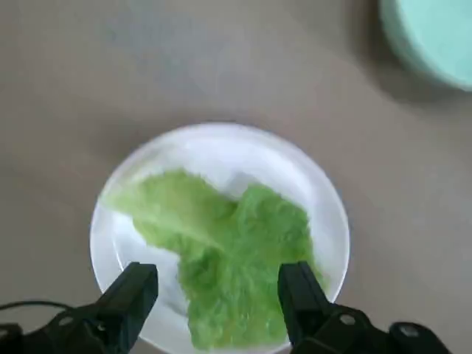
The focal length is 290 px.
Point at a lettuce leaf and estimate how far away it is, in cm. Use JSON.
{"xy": [231, 245], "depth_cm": 21.2}
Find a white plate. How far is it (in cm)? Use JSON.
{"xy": [234, 155], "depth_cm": 20.3}
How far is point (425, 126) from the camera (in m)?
0.208
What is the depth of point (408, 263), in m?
0.233
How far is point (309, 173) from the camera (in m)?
0.203
